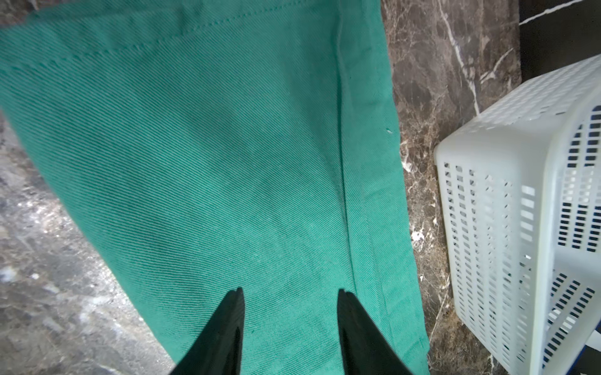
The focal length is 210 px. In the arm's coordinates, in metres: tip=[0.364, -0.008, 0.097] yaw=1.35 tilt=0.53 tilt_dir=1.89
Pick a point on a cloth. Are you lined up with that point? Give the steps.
Cloth: at (205, 121)
Where the gripper would land: (255, 238)
Error right in the image: about -0.028 m
Error up in the image: about 0.078 m
Image right, in the arm's axes = (cos(yaw), sin(yaw)) = (cos(1.35), sin(1.35)) = (0.219, 0.976)
Image up, in the arm's axes = (-sin(yaw), cos(yaw)) = (-0.976, 0.219)
Move = error right * image right + error up * image up = -0.028 * (0.219, 0.976) + 0.078 * (-0.976, 0.219) = (-0.082, -0.010) m
Goal = tip + move = (0.364, -0.008) + (-0.082, -0.010) = (0.282, -0.018) m
Length of the move = sqrt((-0.082)^2 + (-0.010)^2) = 0.083 m
Lined up (within 0.02 m)? 0.083 >= 0.02, so no
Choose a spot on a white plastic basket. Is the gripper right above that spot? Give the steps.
White plastic basket: at (518, 164)
Where the gripper would land: (255, 238)
Error right in the image: about 0.183 m
Error up in the image: about 0.048 m
Image right, in the arm's axes = (cos(yaw), sin(yaw)) = (cos(1.35), sin(1.35)) = (0.219, 0.976)
Image up, in the arm's axes = (-sin(yaw), cos(yaw)) = (-0.976, 0.219)
Move = error right * image right + error up * image up = 0.183 * (0.219, 0.976) + 0.048 * (-0.976, 0.219) = (-0.007, 0.189) m
Goal = tip + move = (0.364, -0.008) + (-0.007, 0.189) = (0.357, 0.181) m
Length of the move = sqrt((-0.007)^2 + 0.189^2) = 0.189 m
Lined up (within 0.02 m)? 0.189 >= 0.02, so no
